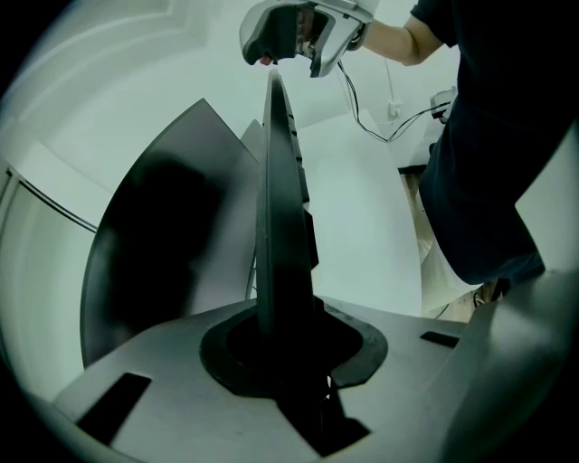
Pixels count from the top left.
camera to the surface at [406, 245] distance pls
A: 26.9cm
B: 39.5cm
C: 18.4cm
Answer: A
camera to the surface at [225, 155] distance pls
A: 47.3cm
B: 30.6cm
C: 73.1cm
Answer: B
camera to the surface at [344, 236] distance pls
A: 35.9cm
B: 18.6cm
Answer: A
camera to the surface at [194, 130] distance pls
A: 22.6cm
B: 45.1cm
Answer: A
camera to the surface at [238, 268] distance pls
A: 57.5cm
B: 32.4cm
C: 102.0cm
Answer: B
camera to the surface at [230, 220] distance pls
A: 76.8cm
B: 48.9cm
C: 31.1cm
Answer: C
